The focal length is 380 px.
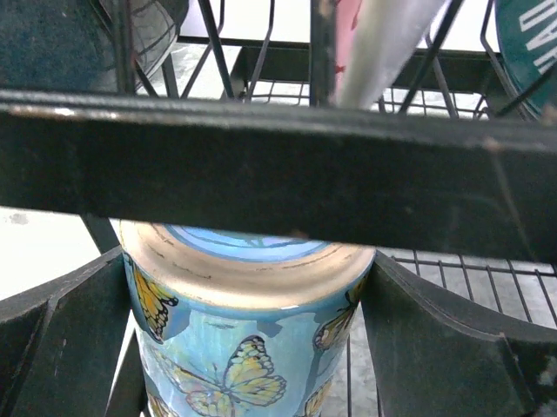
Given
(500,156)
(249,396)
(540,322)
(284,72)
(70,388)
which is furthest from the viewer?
(284,72)

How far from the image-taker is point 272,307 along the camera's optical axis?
0.094 meters

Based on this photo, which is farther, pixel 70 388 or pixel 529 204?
pixel 70 388

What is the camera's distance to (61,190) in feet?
0.151

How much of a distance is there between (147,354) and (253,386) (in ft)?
0.119

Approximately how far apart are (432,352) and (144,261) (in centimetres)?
7.4

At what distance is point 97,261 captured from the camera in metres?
0.120

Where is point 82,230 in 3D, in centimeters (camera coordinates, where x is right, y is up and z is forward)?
(-17.8, -2.0, 33.3)

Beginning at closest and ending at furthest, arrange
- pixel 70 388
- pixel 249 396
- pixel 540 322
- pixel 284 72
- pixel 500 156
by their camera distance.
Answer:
pixel 500 156 < pixel 70 388 < pixel 249 396 < pixel 540 322 < pixel 284 72

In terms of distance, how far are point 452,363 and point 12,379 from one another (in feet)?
0.278

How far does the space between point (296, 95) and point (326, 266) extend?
0.377 meters

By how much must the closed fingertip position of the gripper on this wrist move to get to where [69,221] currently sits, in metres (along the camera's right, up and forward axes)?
(-0.181, 0.006, 0.190)

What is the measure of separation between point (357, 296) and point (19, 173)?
9.2 centimetres

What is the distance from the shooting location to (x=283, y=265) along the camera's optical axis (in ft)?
0.332

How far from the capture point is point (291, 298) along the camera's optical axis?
9.6 cm

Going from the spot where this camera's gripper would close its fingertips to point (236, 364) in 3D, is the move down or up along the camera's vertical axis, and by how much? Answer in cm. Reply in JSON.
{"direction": "down", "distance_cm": 2.5}

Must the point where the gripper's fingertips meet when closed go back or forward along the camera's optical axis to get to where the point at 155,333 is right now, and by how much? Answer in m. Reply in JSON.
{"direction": "back", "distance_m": 0.042}

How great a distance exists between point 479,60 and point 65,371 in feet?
1.616

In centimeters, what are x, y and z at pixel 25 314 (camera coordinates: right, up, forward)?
(-5.3, -2.2, 7.6)

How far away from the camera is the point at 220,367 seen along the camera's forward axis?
0.104 metres

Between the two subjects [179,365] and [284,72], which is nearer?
[179,365]

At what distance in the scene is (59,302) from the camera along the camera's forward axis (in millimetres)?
86

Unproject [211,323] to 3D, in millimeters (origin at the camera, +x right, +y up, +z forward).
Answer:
(-17, -29, 96)

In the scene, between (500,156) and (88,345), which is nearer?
(500,156)

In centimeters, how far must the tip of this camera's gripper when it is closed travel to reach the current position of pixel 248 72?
36.0

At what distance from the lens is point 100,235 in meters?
0.149

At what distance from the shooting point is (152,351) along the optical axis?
0.114 meters
